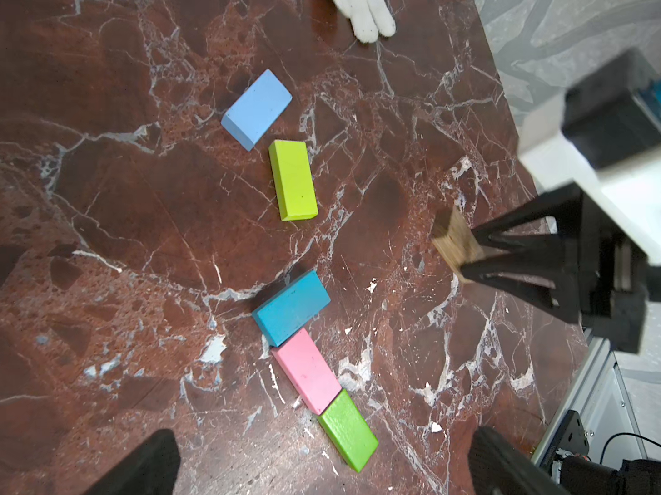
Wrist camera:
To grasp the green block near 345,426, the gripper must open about 0.031 m.
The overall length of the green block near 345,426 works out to 0.059 m.
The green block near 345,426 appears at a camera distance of 0.252 m.
